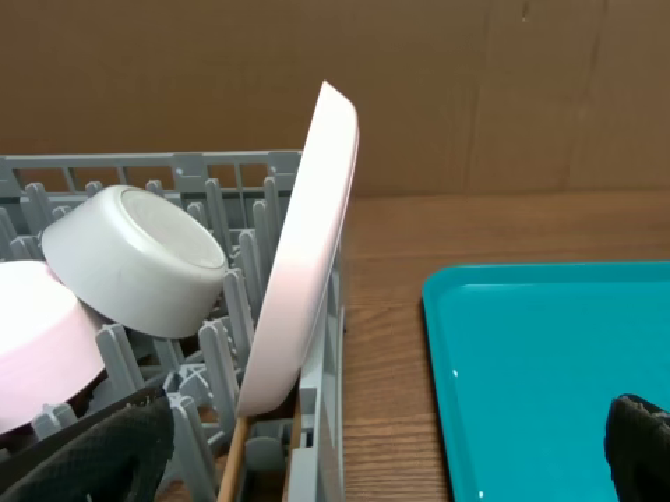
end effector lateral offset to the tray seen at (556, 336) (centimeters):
right by 13.4
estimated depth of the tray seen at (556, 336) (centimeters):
37.0
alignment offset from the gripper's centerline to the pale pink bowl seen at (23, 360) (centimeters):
left by 18.9, down by 7.9
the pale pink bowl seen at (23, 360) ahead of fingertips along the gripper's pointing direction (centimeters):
11.1
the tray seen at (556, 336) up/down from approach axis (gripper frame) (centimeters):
down by 15.2
